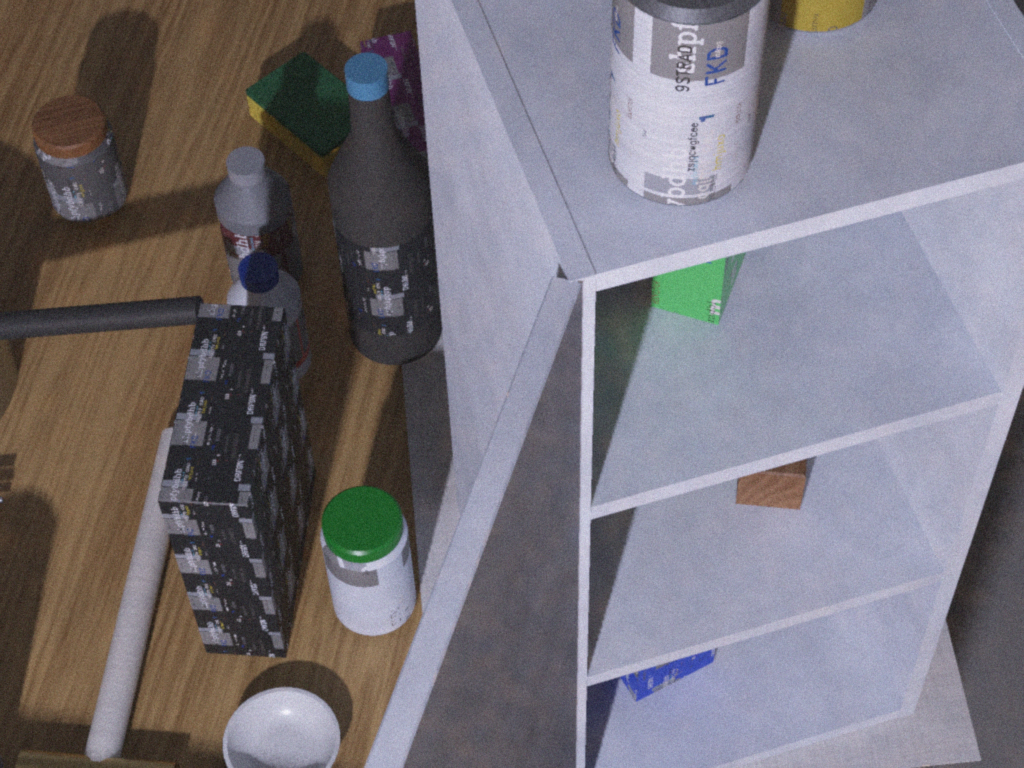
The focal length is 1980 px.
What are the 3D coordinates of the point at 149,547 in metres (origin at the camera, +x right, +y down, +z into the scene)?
(-0.270, 0.122, 1.472)

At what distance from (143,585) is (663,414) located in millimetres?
539

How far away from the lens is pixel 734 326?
1.101 m

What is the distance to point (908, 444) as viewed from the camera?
4.059ft

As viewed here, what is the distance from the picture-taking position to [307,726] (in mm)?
1408

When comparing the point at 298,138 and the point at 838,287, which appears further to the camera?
the point at 298,138

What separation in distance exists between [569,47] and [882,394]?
0.884 feet

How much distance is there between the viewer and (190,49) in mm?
1801

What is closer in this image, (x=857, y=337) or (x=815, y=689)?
(x=857, y=337)

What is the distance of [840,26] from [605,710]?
24.13 inches

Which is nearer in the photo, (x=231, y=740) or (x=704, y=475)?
(x=704, y=475)

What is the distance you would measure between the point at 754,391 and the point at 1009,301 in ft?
0.470

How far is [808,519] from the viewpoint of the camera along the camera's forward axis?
1258 millimetres

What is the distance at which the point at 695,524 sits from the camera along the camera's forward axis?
125.8cm

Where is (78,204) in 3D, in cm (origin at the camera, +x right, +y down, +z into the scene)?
(-36.4, -15.1, 165.9)

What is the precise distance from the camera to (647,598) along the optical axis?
4.029ft

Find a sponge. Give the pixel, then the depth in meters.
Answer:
(303, 109), 1.712 meters

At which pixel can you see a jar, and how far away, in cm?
[79, 158], 162.0 cm

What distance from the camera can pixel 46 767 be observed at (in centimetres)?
137.2
